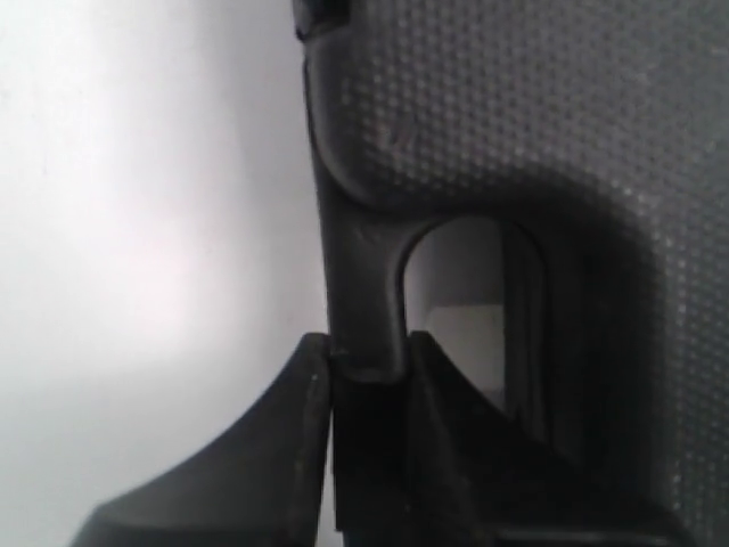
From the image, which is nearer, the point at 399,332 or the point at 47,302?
the point at 399,332

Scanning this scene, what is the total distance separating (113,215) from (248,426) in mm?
74

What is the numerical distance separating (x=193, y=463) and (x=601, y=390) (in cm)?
6.1

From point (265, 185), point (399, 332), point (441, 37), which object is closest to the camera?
point (441, 37)

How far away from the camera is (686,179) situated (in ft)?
0.249

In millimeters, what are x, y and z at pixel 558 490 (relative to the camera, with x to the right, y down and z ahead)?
(21, 26, 62)

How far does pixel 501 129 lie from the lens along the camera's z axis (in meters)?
0.074

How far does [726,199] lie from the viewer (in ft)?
0.251

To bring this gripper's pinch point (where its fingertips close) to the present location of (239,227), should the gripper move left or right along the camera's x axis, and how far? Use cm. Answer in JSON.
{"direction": "left", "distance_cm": 3.1}

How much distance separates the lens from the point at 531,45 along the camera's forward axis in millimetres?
73

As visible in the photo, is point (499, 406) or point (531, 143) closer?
point (531, 143)

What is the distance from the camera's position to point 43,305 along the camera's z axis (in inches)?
5.30

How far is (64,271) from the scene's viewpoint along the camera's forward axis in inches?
5.24

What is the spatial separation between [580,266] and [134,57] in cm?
10.3

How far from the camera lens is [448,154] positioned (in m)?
0.075

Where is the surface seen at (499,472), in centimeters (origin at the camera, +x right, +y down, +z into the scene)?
(1.6, 2.6, 6.7)

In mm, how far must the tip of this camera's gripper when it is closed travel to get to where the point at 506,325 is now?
39

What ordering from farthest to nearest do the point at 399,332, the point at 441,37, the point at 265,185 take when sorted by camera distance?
the point at 265,185
the point at 399,332
the point at 441,37

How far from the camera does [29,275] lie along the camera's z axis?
0.133 metres

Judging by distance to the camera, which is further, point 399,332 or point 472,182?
point 399,332

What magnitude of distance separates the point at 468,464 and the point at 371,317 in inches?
1.27

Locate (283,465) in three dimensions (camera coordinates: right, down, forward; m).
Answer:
(-0.010, 0.026, 0.068)

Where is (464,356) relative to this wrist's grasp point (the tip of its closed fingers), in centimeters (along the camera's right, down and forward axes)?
(2.4, -0.5, 2.1)

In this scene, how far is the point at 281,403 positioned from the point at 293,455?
0.052 ft

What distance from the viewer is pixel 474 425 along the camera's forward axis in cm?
8.1

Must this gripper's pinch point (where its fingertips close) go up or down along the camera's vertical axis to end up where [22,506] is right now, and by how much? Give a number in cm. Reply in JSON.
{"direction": "down", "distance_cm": 3.4}
